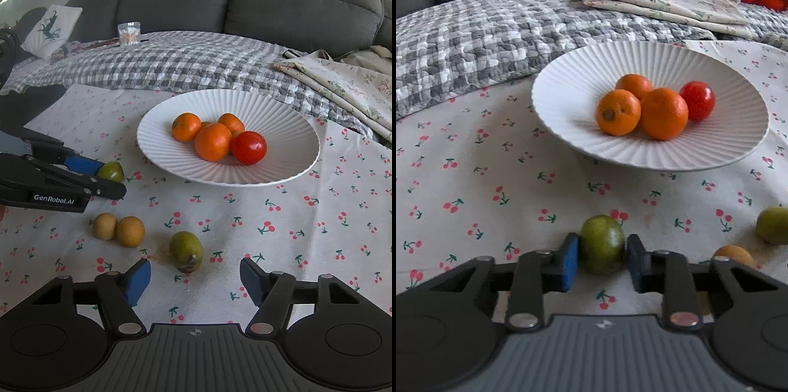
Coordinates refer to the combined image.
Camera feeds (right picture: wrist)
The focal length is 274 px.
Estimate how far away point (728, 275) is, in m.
0.082
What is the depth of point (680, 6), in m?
0.421
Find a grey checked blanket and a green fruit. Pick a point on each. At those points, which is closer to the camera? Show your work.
Grey checked blanket: pixel (442, 46), depth ≈ 27.3 cm
Green fruit: pixel (602, 245), depth ≈ 13.9 cm
Comparison: 13.9 < 27.3
Answer: green fruit
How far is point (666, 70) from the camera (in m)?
0.286
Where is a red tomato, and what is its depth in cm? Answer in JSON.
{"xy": [697, 100], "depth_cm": 22.1}
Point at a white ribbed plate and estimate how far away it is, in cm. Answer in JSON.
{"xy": [736, 134], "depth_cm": 20.2}
